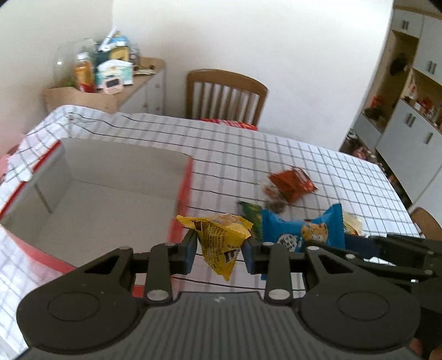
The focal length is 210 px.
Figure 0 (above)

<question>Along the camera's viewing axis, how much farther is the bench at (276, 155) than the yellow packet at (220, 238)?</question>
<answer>Roughly 41.3 centimeters</answer>
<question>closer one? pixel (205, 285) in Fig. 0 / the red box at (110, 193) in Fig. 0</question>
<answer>Pixel (205, 285) in Fig. 0</answer>
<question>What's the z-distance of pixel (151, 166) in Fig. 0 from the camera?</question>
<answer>Roughly 34.4 centimeters</answer>
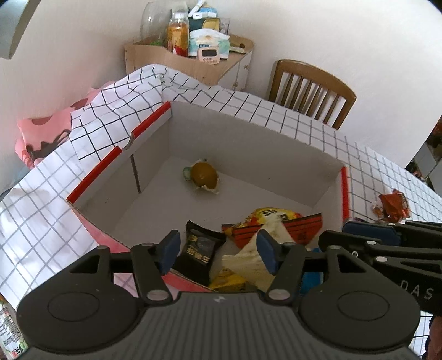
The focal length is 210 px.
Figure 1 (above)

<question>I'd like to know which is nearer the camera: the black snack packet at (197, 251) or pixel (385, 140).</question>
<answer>The black snack packet at (197, 251)</answer>
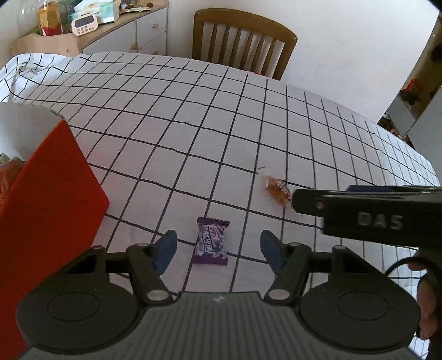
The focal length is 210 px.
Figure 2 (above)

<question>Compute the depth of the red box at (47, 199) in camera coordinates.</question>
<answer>Roughly 9.4 centimeters</answer>
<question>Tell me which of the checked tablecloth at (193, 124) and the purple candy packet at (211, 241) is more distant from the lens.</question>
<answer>The checked tablecloth</answer>
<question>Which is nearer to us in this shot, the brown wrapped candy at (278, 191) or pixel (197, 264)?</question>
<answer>Pixel (197, 264)</answer>
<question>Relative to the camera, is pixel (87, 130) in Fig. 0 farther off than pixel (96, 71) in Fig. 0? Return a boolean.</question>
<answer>False</answer>
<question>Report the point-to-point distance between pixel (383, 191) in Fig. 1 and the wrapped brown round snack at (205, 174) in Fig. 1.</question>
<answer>Roughly 43.7 centimeters</answer>
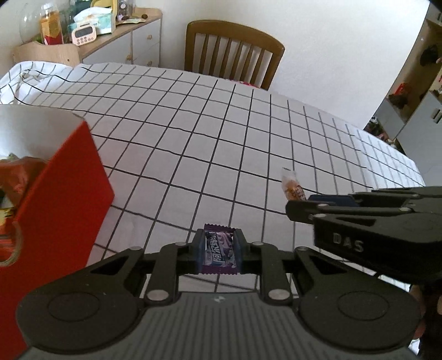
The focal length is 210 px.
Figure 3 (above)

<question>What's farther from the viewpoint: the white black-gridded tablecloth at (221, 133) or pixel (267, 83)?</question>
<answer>Pixel (267, 83)</answer>
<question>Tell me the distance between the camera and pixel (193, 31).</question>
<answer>Roughly 74.5 centimeters</answer>
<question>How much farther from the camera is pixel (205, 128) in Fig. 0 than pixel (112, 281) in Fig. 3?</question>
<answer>53.4 centimeters</answer>
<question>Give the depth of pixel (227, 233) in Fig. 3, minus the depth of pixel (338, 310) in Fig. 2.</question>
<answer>8.6 centimeters</answer>
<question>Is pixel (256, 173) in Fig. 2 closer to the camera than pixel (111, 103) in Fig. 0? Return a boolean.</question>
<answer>True</answer>
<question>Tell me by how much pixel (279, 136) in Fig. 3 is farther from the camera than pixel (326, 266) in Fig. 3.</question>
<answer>Roughly 24.4 centimeters</answer>
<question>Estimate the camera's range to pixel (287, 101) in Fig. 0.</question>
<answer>Roughly 113.8 centimeters</answer>
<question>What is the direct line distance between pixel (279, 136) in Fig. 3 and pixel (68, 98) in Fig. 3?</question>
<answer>Roughly 40.4 centimeters</answer>
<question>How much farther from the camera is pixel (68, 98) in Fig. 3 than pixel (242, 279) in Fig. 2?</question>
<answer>13.8 centimeters</answer>
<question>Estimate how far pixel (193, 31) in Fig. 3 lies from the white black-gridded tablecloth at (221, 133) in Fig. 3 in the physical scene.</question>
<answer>Roughly 76.8 centimeters</answer>
